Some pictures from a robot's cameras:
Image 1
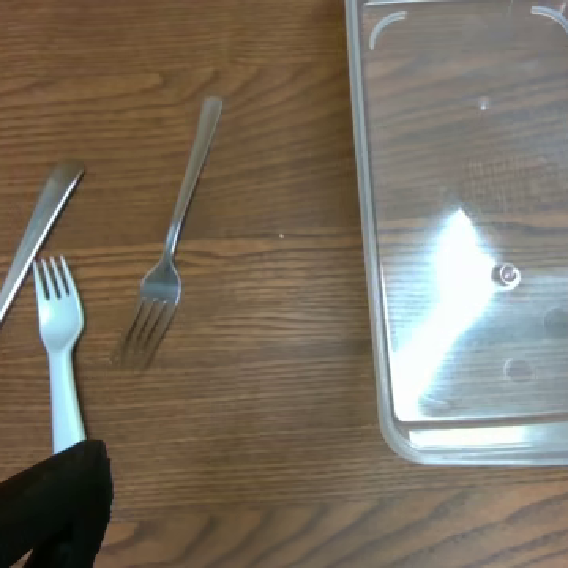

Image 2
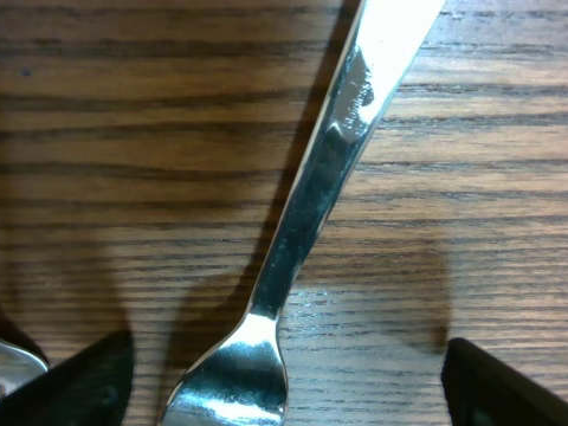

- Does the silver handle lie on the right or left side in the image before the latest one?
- Left.
